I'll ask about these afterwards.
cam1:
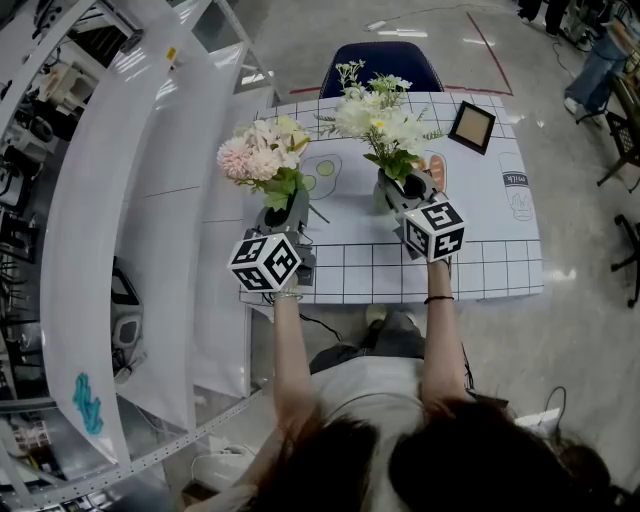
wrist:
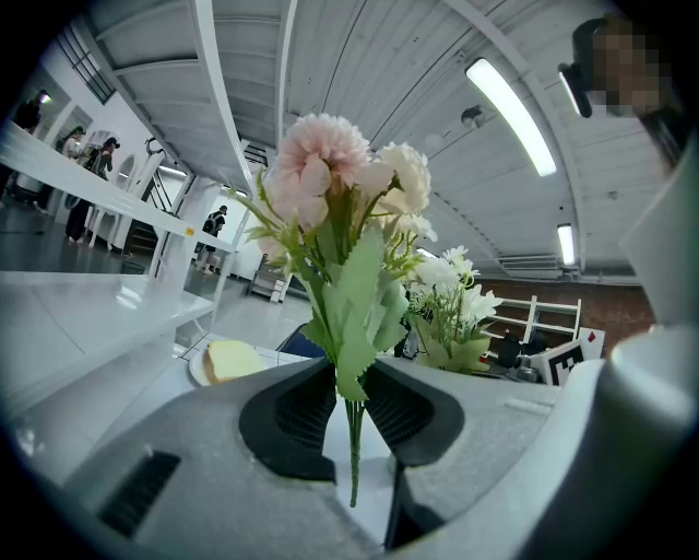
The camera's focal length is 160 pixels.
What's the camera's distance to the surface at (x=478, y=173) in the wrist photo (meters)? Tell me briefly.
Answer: Somewhere near 1.65 metres.
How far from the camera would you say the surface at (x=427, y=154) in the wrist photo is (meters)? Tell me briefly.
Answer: Depth: 1.72 metres.
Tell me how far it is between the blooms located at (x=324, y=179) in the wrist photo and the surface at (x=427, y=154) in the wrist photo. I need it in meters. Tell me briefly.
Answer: 2.44 metres
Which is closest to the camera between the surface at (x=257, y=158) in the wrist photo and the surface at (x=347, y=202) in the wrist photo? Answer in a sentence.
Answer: That would be the surface at (x=347, y=202) in the wrist photo.
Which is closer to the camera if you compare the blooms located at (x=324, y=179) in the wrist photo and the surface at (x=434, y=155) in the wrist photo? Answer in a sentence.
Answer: The blooms located at (x=324, y=179) in the wrist photo is nearer the lens.
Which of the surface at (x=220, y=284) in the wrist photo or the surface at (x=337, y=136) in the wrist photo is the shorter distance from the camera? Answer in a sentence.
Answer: The surface at (x=337, y=136) in the wrist photo is closest.
